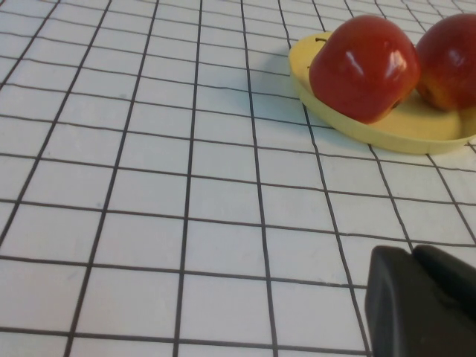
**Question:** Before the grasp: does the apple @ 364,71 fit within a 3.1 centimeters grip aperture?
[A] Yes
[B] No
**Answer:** B

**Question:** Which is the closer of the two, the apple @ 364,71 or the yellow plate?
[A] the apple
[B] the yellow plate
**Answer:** A

